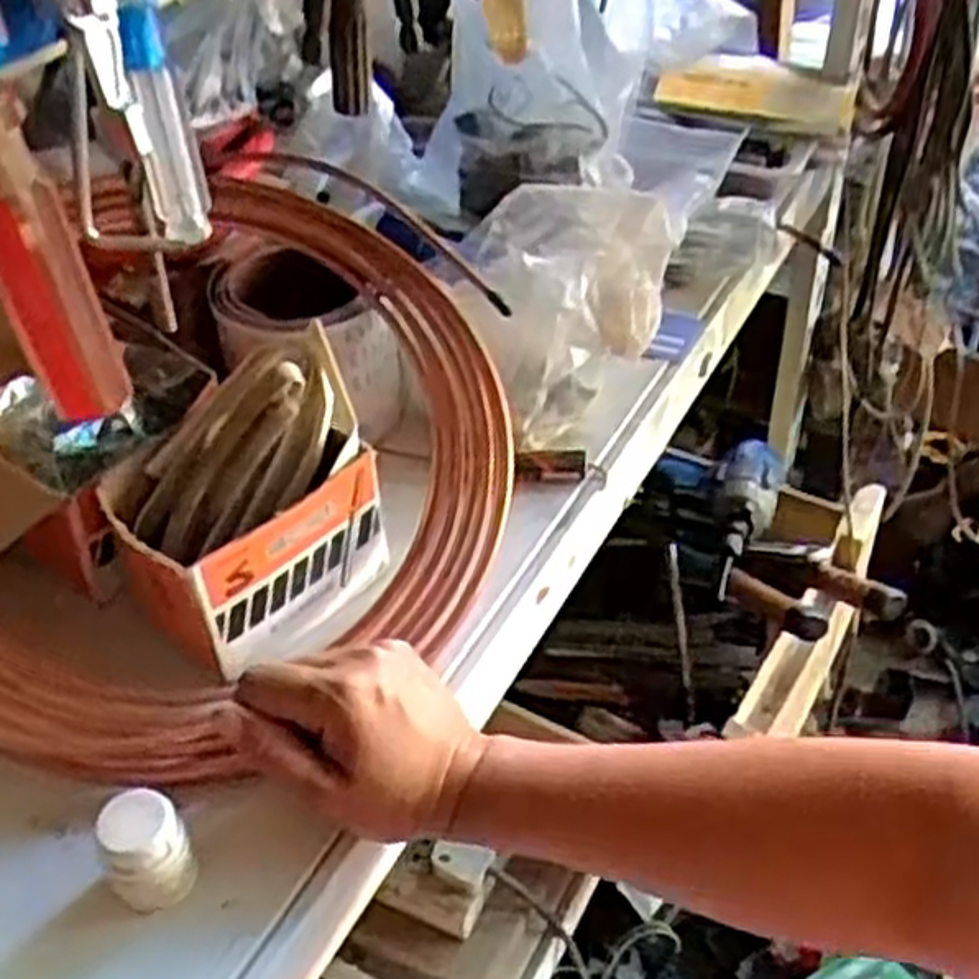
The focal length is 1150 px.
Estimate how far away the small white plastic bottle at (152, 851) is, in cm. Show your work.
Edges: (127, 790), (163, 909)
Physical span ≈ 5.3 cm
Span in pixels = √((163 - 127)² + (909 - 790)²) = 124 px
Distance = focal length × physical span / span in pixels = 1150 × 5.3 / 124 = 49.2 cm
